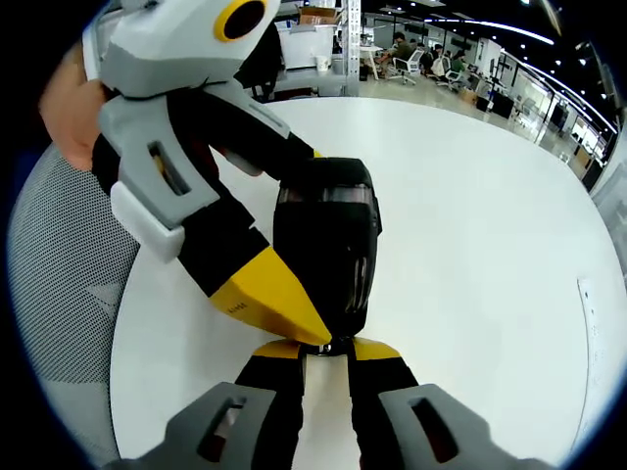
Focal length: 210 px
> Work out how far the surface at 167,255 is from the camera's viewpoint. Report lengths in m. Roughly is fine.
0.05 meters
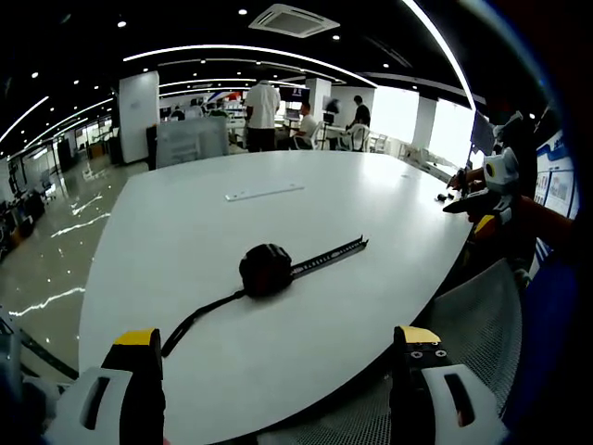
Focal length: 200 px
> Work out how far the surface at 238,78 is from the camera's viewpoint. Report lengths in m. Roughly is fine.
5.09 meters
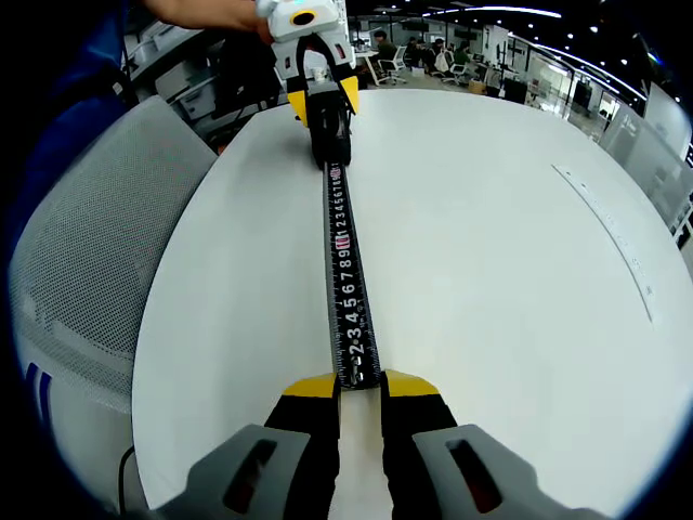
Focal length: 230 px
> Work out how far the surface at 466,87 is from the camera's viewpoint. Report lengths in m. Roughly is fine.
3.34 meters
